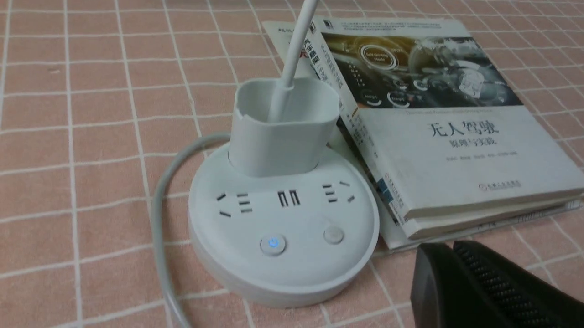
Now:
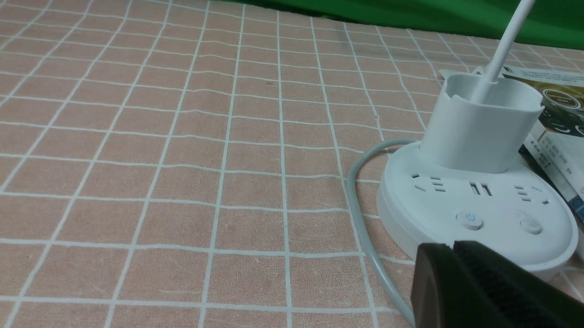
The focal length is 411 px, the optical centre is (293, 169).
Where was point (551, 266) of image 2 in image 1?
[351, 275]
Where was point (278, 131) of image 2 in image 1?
[66, 143]
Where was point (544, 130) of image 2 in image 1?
[356, 107]
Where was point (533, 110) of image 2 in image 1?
[329, 120]
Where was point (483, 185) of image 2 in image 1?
[292, 191]
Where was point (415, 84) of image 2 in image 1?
[236, 44]
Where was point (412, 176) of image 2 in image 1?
[217, 197]
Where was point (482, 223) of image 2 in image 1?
[285, 245]
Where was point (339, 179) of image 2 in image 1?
[144, 201]
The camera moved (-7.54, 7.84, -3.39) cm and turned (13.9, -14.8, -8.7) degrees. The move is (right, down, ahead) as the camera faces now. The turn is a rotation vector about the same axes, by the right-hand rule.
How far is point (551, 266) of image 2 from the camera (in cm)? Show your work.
Match in image 1: (351, 275)
Lens distortion: small
Corrected for the turn = (351, 275) rotated by (-13.9, 14.8, 8.7) degrees = (450, 422)
Shift in y = 422 − 266 = 156 px
Pixels from centre = 422 − 169 = 253 px
Depth = (focal length × move down − pixels from centre × move ahead) ÷ shift = (411 × 7.84 − 253 × (-3.39)) ÷ 156 = (3222.24 − (-857.67)) ÷ 156 = 4079.91 ÷ 156 = 26.2 cm
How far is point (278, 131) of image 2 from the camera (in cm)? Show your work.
Match in image 1: (66, 143)
Lens distortion: small
Corrected for the turn = (66, 143) rotated by (-13.9, 14.8, 8.7) degrees = (187, 218)
Shift in x = 187 − 278 = -91 px
Pixels from centre = 187 − 293 = -106 px
Depth = (focal length × move right − pixels from centre × move ahead) ÷ shift = (411 × (-7.54) − (-106) × (-3.39)) ÷ (-91) = (-3098.94 − 359.34) ÷ (-91) = -3458.28 ÷ (-91) = 38.0 cm
